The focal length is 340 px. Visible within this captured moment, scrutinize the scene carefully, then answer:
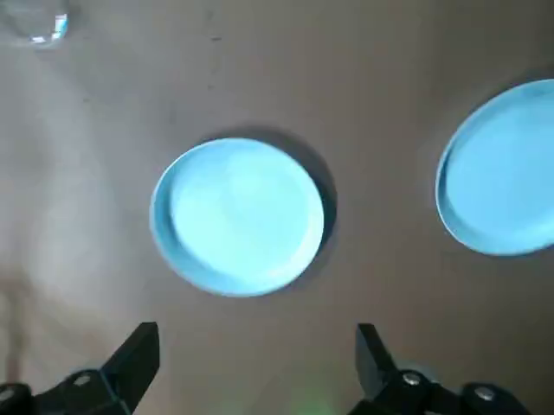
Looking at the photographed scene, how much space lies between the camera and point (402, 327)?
437mm

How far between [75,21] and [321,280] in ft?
1.198

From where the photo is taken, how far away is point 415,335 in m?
0.443

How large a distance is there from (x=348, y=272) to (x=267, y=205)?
131 mm

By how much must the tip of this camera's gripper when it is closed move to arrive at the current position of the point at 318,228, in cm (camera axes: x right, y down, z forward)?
(5.3, -3.3, 21.2)

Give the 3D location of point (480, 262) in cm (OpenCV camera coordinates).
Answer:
(24.2, 6.4, 39.7)

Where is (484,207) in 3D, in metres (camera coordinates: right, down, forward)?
(0.226, -0.001, 0.364)

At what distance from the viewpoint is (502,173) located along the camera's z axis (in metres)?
0.349

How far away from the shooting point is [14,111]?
331mm

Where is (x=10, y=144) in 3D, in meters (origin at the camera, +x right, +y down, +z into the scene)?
(-0.277, -0.067, 0.344)

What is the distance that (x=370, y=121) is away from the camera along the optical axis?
33.4cm

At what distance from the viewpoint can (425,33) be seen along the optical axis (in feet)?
0.992

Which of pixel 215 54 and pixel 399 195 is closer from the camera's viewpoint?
pixel 215 54

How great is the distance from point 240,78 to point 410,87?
0.164m

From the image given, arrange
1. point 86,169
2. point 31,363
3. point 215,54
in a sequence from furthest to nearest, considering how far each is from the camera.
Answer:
point 31,363
point 86,169
point 215,54

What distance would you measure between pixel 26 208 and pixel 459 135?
47.0cm

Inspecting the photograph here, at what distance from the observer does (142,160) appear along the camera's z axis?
1.151 feet

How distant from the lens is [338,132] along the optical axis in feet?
1.111

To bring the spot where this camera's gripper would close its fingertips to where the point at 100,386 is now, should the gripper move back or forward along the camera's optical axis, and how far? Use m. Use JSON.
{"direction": "back", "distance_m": 0.063}

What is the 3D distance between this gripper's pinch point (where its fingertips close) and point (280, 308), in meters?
0.280

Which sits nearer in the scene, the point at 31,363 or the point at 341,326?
the point at 341,326

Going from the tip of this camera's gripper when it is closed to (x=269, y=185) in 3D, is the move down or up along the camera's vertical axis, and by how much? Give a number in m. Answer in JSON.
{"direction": "up", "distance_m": 0.080}

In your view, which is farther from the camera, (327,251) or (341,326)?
(341,326)

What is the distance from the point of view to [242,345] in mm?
452

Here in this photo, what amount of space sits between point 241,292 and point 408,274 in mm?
203

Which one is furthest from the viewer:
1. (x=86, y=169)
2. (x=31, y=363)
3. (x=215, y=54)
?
(x=31, y=363)

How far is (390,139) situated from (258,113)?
0.449 ft
